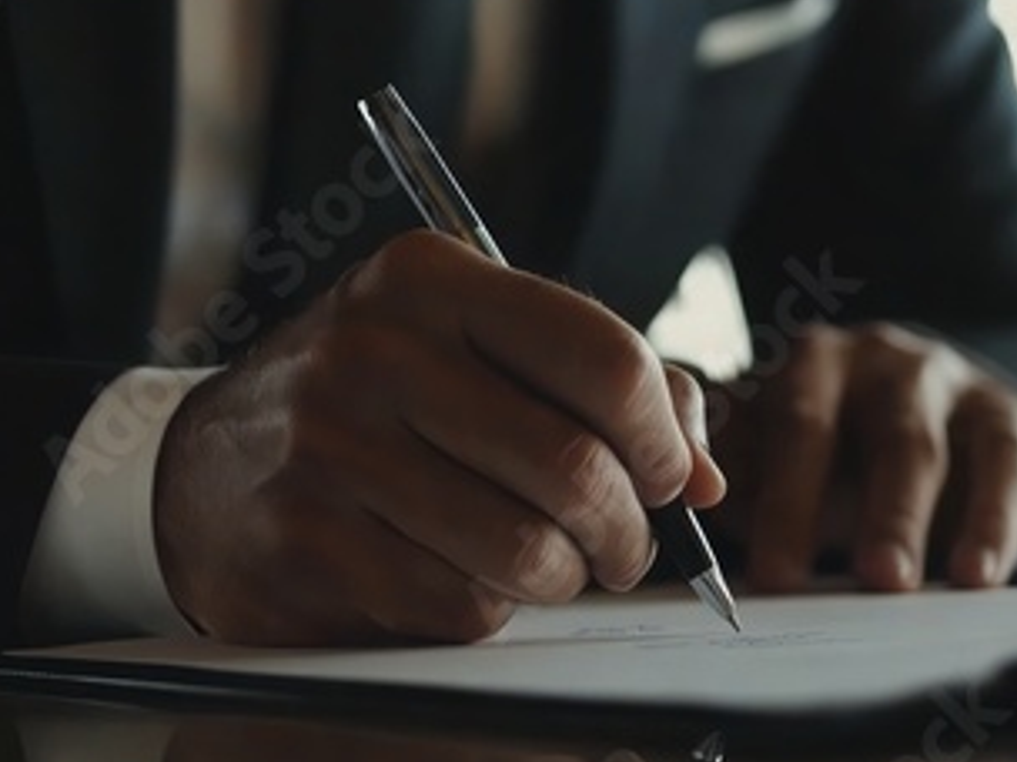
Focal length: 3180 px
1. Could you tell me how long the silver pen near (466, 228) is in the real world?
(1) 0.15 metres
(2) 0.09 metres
(1)
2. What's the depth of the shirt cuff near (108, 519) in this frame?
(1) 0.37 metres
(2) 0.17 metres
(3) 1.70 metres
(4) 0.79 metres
(4)
